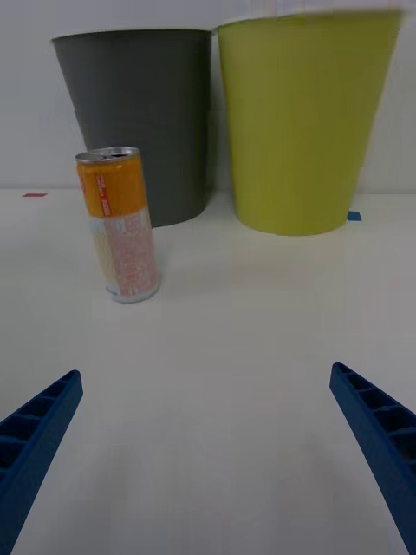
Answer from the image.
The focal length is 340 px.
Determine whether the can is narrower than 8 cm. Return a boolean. true
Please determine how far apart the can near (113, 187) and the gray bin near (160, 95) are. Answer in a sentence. The distance from the can near (113, 187) to the gray bin near (160, 95) is 18.7 cm.
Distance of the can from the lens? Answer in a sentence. From where the picture was taken, the can is about 26.2 cm away.
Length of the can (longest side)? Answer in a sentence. Measured along its longest side, the can is about 13.7 cm.
